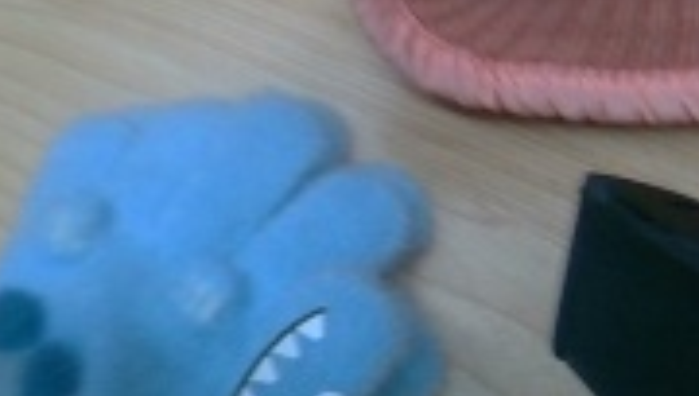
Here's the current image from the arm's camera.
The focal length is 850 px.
camera range to pixel (619,153) - 174 millimetres.
deeper of pixel (568,382) and pixel (568,320) - Pixel (568,382).
distance from camera to pixel (382,324) - 142 millimetres.
pixel (378,153) camera range - 180 millimetres.
pixel (238,180) z-depth - 169 millimetres.
depth reading for pixel (36,297) - 154 millimetres.
